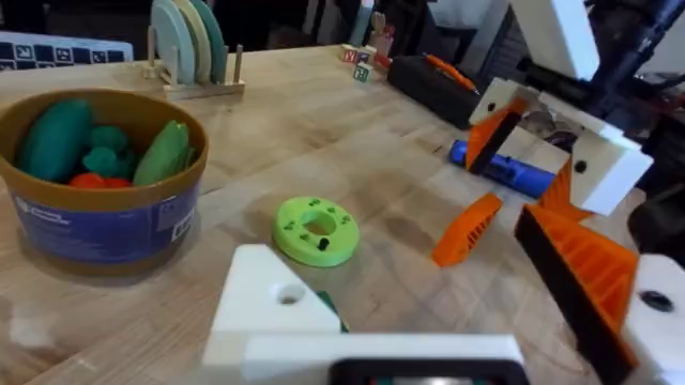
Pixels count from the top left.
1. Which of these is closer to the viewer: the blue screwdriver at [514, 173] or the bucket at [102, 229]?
the bucket
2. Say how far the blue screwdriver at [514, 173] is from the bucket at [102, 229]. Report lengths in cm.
approximately 57.6 centimeters
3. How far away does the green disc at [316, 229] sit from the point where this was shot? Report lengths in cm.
approximately 42.4 centimeters
